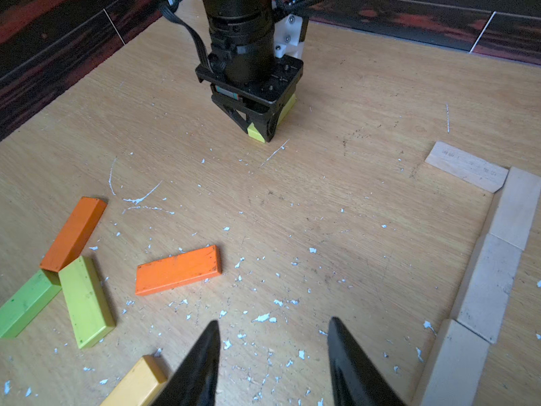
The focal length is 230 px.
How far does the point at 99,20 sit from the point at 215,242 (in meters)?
0.55

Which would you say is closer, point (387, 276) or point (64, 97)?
point (387, 276)

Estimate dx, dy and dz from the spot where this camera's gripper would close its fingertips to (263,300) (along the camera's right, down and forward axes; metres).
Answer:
(-0.006, 0.042, 0.135)

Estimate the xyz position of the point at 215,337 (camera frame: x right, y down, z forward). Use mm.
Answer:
(-21, 48, 87)

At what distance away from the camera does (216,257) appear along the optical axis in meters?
0.24

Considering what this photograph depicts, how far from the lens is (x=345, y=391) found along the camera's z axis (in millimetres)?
76

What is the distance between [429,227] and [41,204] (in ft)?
1.64

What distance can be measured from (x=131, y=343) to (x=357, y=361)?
0.796ft

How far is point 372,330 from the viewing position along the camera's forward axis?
0.689 feet

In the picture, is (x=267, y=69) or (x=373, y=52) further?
(x=373, y=52)

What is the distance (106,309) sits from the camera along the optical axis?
0.780ft

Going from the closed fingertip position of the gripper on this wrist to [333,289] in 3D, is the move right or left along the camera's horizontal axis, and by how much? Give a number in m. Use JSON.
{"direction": "right", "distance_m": 0.064}

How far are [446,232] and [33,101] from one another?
0.73 m

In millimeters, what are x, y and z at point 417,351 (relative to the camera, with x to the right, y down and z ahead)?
(128, 121, 200)

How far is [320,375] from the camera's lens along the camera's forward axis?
19.9cm

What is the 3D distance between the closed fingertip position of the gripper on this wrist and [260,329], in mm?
139

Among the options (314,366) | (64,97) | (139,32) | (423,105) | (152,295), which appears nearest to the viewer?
(314,366)

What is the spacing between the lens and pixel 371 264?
23.6cm

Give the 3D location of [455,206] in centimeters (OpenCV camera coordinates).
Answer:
(20.6, 0.4, 25.4)

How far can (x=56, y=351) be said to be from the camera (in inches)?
9.07

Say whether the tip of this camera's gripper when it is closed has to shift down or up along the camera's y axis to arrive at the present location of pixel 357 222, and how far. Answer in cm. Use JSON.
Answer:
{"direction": "up", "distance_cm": 3.0}

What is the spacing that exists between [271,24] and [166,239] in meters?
0.24

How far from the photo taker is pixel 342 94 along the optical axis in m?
0.35

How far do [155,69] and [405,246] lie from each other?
1.633ft

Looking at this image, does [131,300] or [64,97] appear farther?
[64,97]

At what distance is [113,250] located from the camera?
0.898ft

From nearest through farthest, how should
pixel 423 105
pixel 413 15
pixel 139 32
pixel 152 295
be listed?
pixel 152 295 → pixel 423 105 → pixel 413 15 → pixel 139 32
